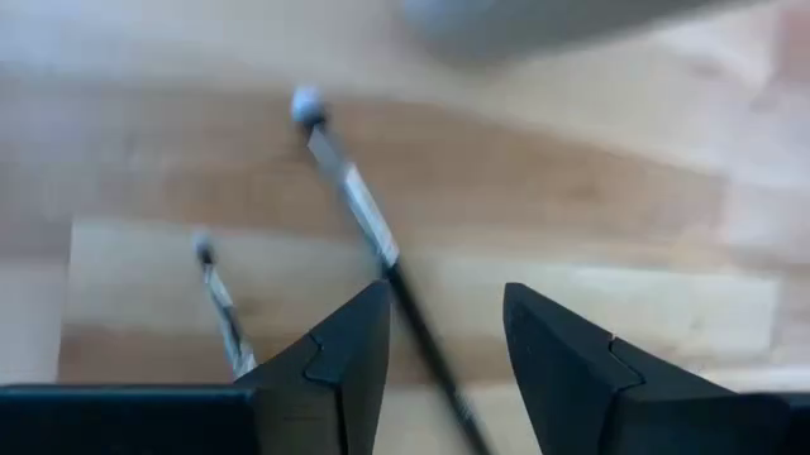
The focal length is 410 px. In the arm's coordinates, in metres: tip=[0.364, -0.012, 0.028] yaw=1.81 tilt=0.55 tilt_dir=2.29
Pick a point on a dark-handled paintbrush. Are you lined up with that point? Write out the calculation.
Dark-handled paintbrush: pixel (367, 228)
Spot straight below the gripper: (413, 288)
Gap right in the picture ≈ -0.014 m
Gap up in the picture ≈ 0.019 m
Picture right, in the arm's axes = (cos(yaw), sin(yaw)) = (cos(1.81), sin(1.81)) = (-0.237, 0.972)
Picture up, in the arm's axes = (-sin(yaw), cos(yaw)) = (-0.972, -0.237)
Move = gap right × picture right + gap up × picture up = -0.014 × (-0.237, 0.972) + 0.019 × (-0.972, -0.237) = (-0.015, -0.018) m
Goal = tip + move = (0.364, -0.012) + (-0.015, -0.018) = (0.349, -0.030) m
Length of the move = √((-0.015)² + (-0.018)²) = 0.023 m
Lined up (within 0.02 m)? 0.023 ≥ 0.02, so no
